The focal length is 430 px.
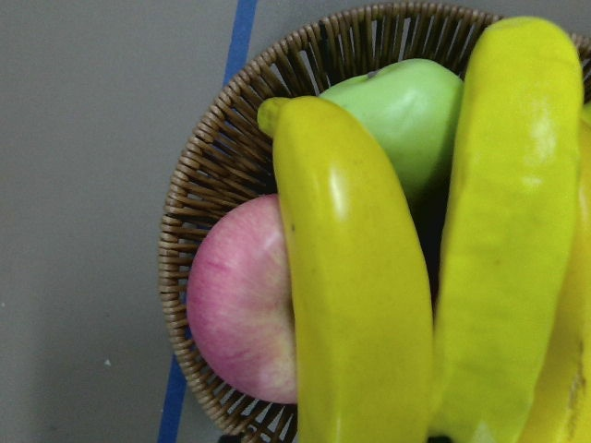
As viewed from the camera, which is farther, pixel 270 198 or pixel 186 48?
pixel 186 48

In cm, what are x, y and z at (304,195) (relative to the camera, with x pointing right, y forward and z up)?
(0.2, 12.7, 0.7)

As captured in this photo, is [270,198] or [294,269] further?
[270,198]

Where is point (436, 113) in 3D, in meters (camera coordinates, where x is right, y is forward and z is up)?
(0.051, 0.156, 0.039)

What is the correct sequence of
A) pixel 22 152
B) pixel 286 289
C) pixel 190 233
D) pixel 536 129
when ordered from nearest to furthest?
pixel 536 129
pixel 286 289
pixel 190 233
pixel 22 152

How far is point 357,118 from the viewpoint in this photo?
16.0cm

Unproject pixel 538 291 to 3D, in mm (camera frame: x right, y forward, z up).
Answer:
(66, 116, -19)

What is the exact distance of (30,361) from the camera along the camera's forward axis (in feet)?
0.756

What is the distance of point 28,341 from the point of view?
23.0 cm

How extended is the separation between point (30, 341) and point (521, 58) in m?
0.260

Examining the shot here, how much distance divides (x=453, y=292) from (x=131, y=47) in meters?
0.203

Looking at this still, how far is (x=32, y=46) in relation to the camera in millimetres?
225

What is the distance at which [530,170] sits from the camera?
0.114 m

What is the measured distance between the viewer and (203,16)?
0.228 meters

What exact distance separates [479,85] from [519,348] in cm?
7.7

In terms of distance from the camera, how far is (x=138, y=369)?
0.233 meters

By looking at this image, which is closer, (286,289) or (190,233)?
(286,289)

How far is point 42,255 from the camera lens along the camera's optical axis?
0.229m

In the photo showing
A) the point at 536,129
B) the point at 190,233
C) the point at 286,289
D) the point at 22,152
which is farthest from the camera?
the point at 22,152

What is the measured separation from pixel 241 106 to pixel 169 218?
60 millimetres

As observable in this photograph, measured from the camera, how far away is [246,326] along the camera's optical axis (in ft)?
0.479

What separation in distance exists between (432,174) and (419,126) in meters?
0.018
